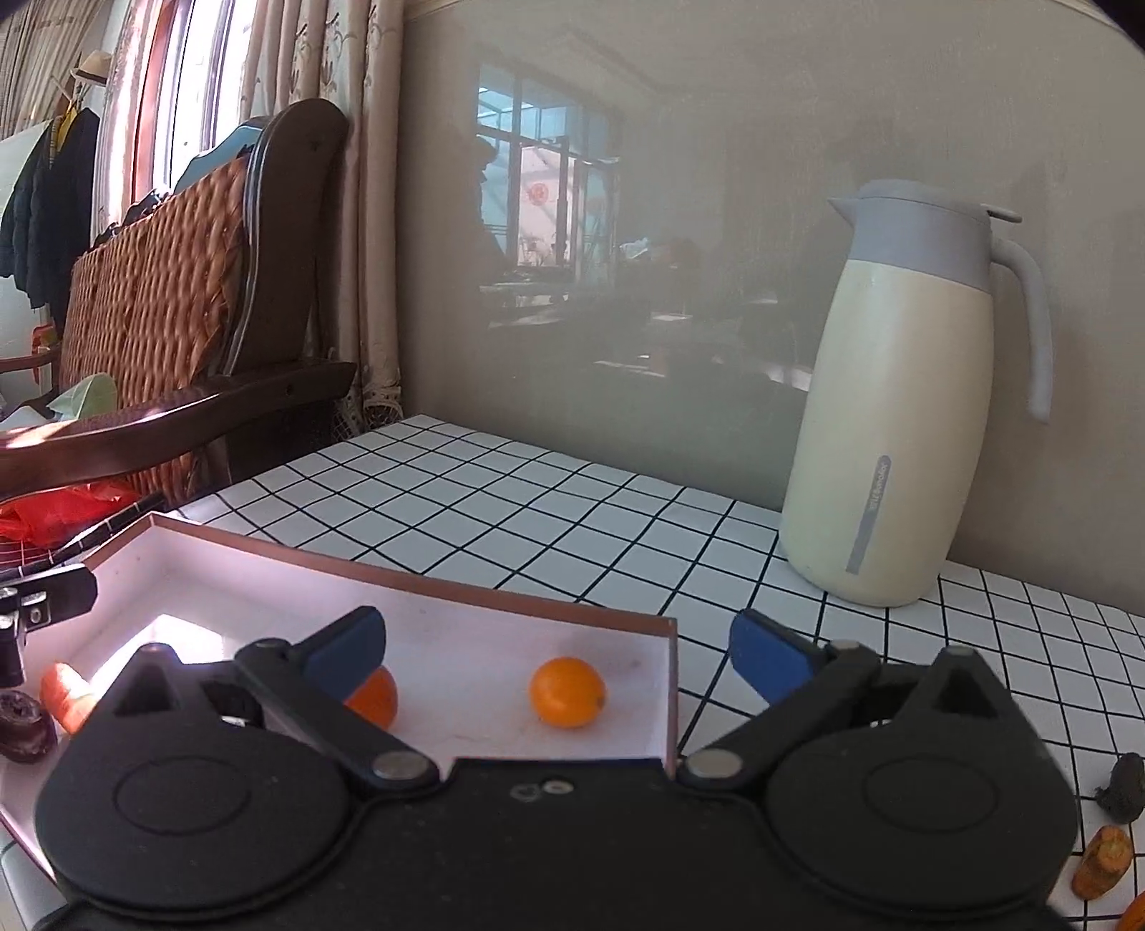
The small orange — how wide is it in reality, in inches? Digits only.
1.3
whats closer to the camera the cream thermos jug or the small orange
small orange
